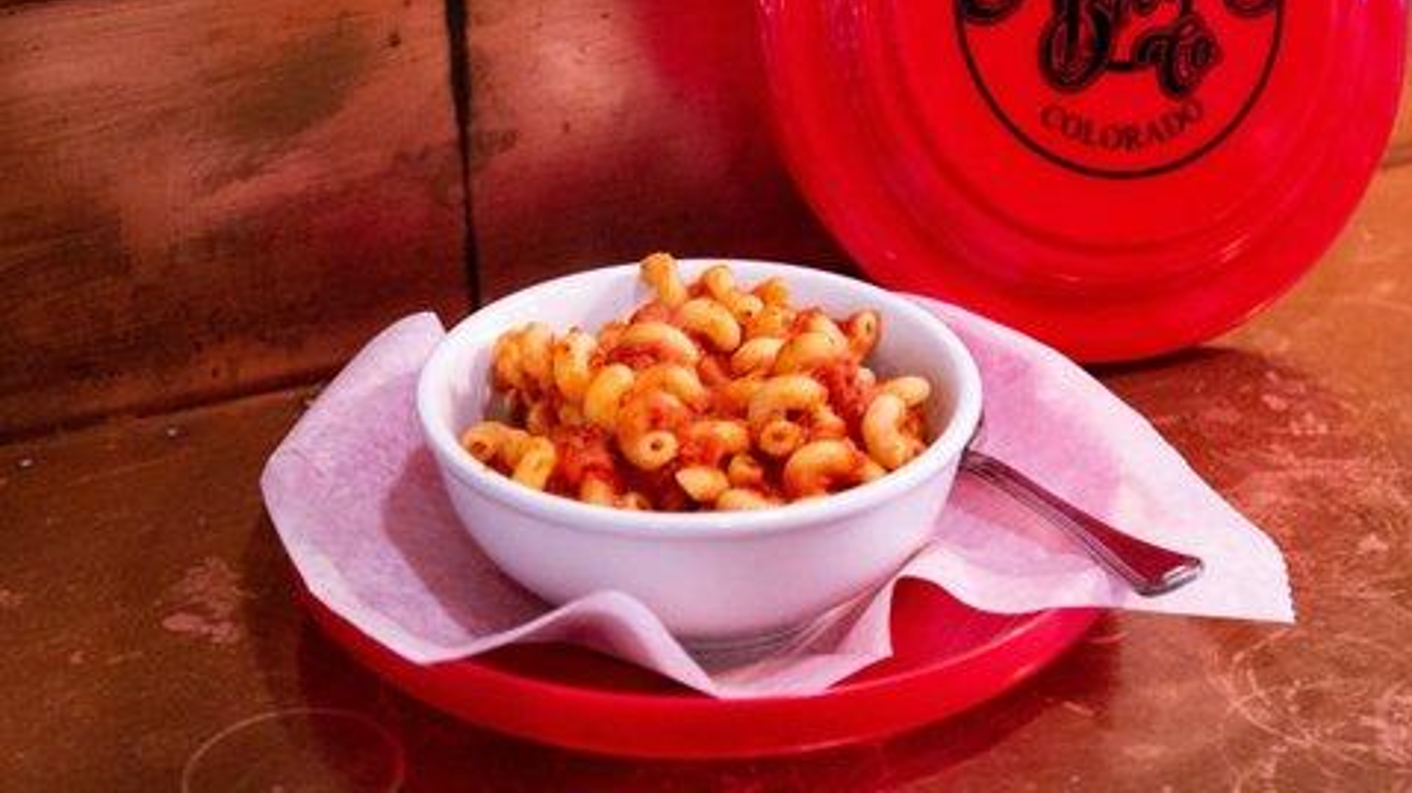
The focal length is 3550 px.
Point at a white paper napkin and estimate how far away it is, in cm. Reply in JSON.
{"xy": [971, 555], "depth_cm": 106.3}
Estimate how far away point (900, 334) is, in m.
1.09
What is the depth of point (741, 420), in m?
1.04
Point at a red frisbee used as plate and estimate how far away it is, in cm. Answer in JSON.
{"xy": [732, 729], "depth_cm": 98.5}
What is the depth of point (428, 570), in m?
1.04
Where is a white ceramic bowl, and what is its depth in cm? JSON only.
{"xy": [703, 543], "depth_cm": 97.5}
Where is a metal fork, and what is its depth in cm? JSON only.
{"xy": [1089, 529], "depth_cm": 105.1}
